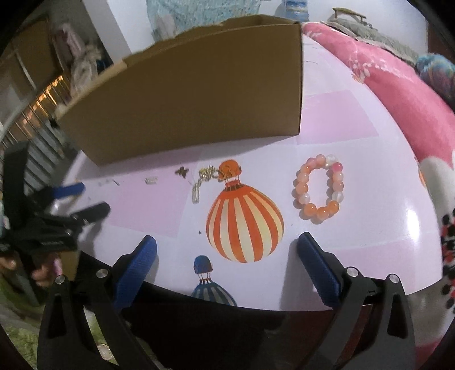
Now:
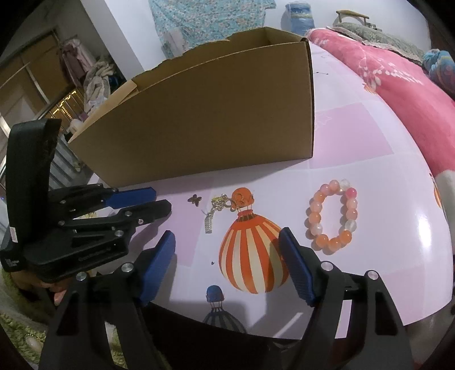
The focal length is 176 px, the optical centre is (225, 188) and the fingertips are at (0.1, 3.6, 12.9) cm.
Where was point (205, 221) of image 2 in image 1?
[192, 191]
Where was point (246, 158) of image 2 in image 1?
[234, 131]
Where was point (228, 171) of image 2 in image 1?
[216, 145]
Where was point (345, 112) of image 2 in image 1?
[334, 97]
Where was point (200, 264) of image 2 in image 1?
[187, 234]
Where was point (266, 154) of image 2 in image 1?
[253, 130]
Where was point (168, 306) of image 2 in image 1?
[154, 282]
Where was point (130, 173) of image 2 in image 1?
[116, 150]
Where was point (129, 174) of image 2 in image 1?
[115, 152]
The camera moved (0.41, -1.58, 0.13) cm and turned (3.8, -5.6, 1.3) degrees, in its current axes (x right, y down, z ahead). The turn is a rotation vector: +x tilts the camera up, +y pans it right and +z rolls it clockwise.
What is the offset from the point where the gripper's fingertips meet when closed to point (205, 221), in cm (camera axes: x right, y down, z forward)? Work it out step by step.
Match in image 1: (192, 191)
Lens distortion: small
Without the rotation = (192, 191) rotated by (-3.8, 5.6, -1.3) degrees = (210, 203)
Shift in y = 203 - 221 = -18 px
Pixels from centre = 203 - 188 = 15 px
Depth = (focal length · move down - pixels from centre · move ahead) / shift = (176 · (-1.58) - 15 · 0.13) / (-18) = (-278.08 - 1.95) / (-18) = -280.03 / (-18) = 15.6 cm
Right of the camera = (x - centre x) · depth / focal length = (205 - 225) · 15.6 / 176 = -1.8 cm
Down from the camera = (y - centre y) · depth / focal length = (221 - 188) · 15.6 / 176 = 2.9 cm
Offset = (right, down, depth) - fingertips = (-1.8, 2.9, 15.6) - (0.1, 3.6, 12.9) = (-1.9, -0.7, 2.7) cm
Would the fingertips close on that exact spot? no
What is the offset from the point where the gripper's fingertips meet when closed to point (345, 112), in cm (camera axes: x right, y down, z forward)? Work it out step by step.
Match in image 1: (334, 97)
Lens distortion: too large to triangulate
Depth by eye ≈ 16.7 cm
Right of the camera ≈ 15.1 cm
Down from the camera ≈ -9.5 cm
Offset = (right, down, depth) - fingertips = (15.1, -9.5, 16.7) - (0.1, 3.6, 12.9) = (15.0, -13.1, 3.8) cm
Would the fingertips close on that exact spot? no
